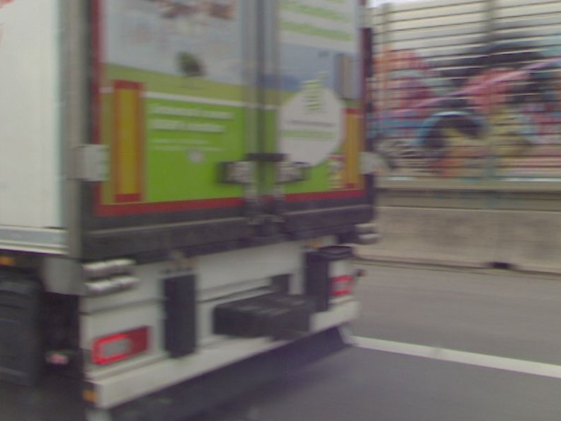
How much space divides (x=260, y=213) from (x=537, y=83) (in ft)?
30.0

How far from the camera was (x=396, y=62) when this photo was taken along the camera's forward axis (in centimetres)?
378

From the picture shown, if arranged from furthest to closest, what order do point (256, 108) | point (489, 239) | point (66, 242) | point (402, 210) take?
point (489, 239)
point (402, 210)
point (66, 242)
point (256, 108)

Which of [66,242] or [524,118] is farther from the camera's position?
[524,118]

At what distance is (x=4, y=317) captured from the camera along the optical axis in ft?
15.1

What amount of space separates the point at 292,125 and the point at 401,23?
4.05 feet

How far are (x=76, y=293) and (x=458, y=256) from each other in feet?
19.5

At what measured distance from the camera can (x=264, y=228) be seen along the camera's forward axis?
109 inches

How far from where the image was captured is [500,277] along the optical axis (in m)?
9.43

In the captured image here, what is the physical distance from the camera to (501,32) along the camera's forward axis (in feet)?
35.9

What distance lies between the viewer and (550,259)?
9157 mm

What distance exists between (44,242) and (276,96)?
1.33 m

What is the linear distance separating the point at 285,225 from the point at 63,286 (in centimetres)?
345

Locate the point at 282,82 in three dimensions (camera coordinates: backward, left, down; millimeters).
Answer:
(-2798, -14, -498)

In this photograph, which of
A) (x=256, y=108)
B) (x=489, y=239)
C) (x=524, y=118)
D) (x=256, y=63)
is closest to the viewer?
(x=256, y=108)

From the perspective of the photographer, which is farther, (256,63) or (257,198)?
(256,63)

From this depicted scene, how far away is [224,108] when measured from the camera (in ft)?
8.71

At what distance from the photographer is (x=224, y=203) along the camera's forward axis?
8.77ft

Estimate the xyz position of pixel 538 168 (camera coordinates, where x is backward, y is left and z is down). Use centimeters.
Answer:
(-1063, -409, -64)

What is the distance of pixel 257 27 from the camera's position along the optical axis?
8.70 feet

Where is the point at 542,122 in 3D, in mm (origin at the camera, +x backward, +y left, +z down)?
(-10546, -4155, -1320)

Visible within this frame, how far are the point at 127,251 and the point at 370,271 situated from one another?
1.40 m

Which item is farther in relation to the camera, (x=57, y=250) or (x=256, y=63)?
(x=57, y=250)
